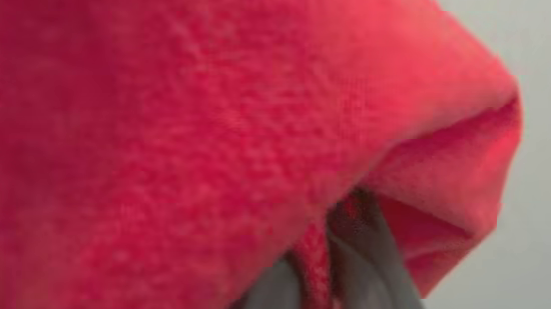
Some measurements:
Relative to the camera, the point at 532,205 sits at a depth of 53.4 centimeters.
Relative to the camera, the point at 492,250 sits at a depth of 56.8 centimeters.
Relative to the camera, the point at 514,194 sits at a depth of 53.8 centimeters.
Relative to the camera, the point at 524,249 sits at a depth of 55.3 centimeters.
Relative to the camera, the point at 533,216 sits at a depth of 53.7 centimeters.
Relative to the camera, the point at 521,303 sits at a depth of 57.5 centimeters.
